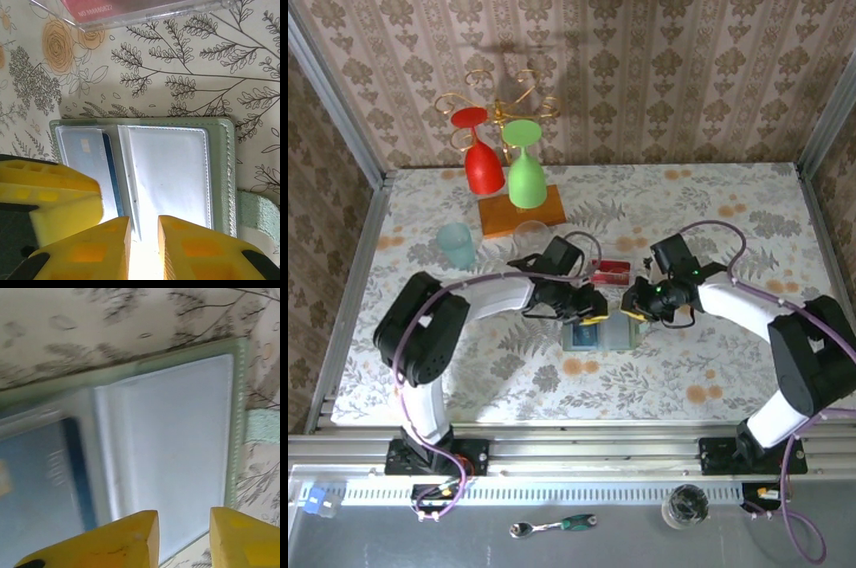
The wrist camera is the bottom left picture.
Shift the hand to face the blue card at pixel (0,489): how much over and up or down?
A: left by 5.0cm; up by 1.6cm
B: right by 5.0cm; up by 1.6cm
A: left by 5.0cm; up by 1.6cm
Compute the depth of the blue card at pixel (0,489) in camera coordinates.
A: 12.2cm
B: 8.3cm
B: 8.3cm
